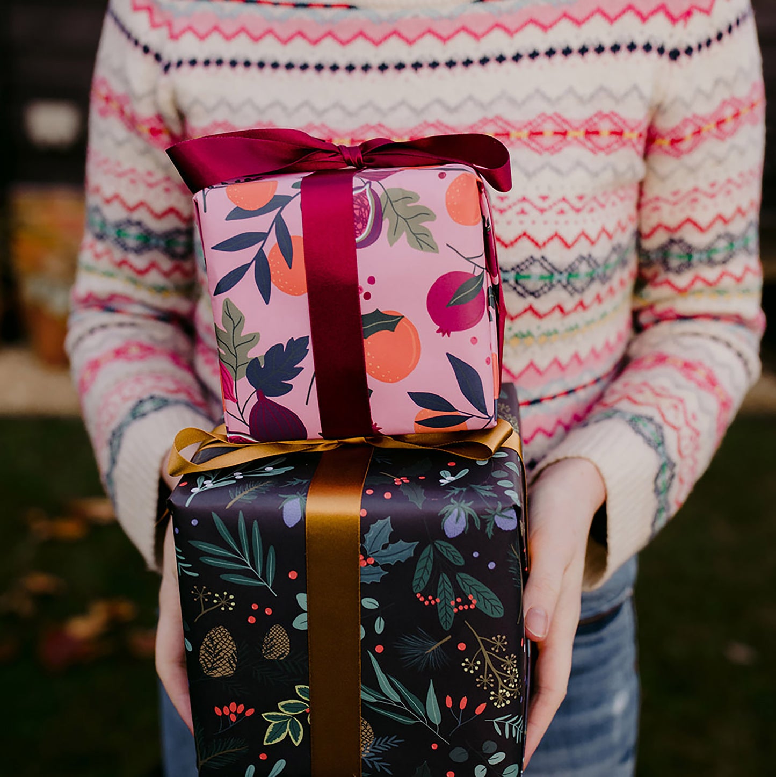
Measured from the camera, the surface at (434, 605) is 604 mm away.
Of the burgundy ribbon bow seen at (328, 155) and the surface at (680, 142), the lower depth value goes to the burgundy ribbon bow seen at (328, 155).
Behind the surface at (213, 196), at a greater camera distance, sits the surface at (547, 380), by 165 mm.
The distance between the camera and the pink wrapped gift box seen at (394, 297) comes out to 606 mm.
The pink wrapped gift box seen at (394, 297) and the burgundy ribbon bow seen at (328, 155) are 90 mm apart.
